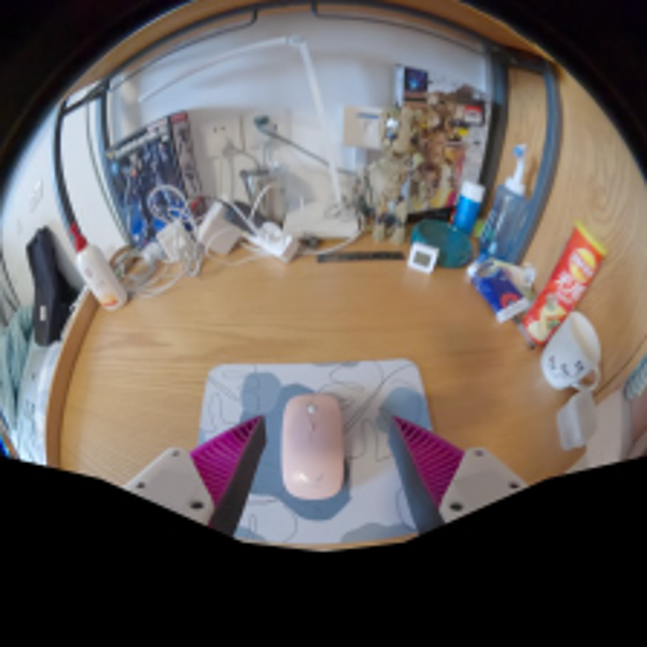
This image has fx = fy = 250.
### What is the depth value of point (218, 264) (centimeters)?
around 43.7 cm

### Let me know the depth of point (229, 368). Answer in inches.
around 11.9 in

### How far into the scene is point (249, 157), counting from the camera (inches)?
around 17.0 in

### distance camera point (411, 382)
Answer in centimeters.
around 28.6 cm

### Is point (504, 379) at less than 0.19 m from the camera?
no

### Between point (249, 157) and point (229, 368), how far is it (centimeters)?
around 42.7 cm

